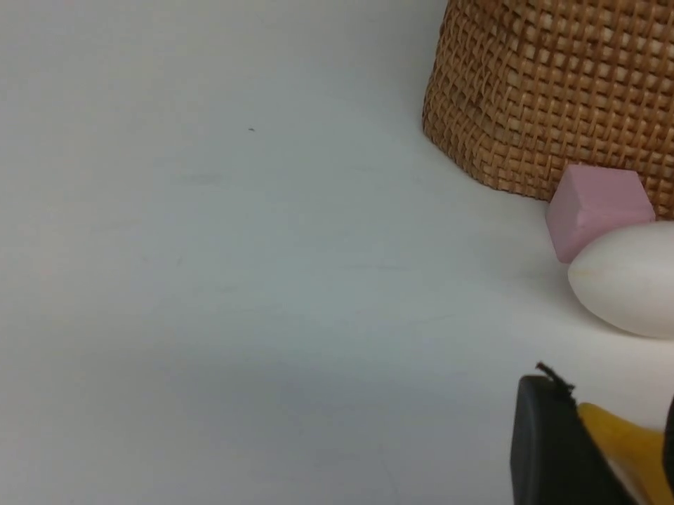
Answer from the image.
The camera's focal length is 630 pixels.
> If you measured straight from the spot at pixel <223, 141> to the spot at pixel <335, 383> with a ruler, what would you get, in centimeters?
16.7 cm.
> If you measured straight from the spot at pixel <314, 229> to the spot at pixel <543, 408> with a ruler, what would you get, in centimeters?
21.2 cm.
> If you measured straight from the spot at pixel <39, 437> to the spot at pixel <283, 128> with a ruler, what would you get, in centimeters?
21.3 cm.
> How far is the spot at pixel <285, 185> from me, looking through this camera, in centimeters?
32.4 cm.
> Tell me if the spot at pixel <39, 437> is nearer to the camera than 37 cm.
Yes.
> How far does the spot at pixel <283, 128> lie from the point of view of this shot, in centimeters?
36.5 cm.
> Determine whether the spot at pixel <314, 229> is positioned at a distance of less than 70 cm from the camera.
Yes.
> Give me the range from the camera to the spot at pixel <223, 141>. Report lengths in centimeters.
34.8 cm.
